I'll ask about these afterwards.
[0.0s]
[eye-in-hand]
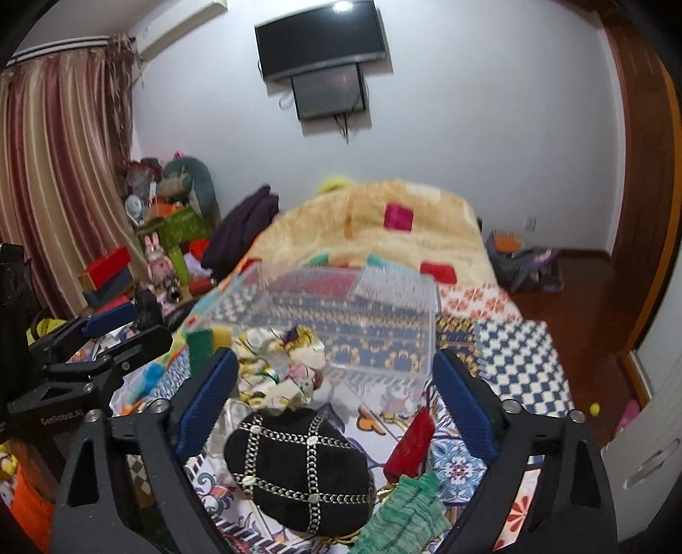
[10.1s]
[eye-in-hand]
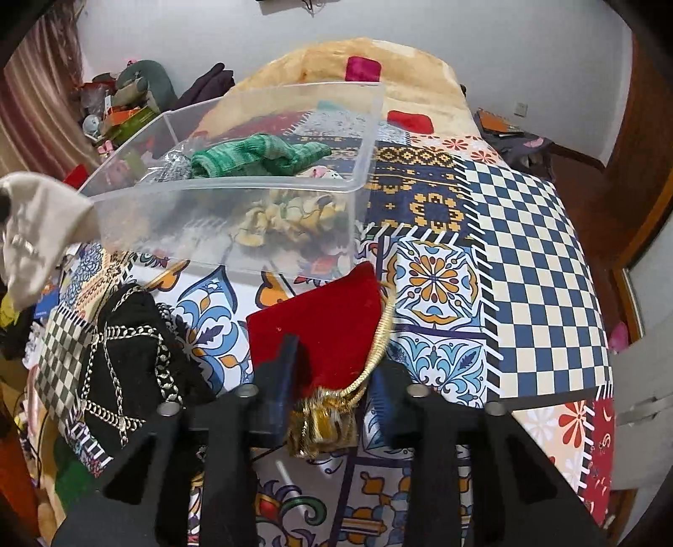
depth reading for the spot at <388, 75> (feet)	1.6
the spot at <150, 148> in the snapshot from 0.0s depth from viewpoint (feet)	5.3
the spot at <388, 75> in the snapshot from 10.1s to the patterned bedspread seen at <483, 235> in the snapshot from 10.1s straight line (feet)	1.9
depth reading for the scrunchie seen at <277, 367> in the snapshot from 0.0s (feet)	0.7
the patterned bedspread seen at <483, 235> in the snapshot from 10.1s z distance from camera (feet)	0.5
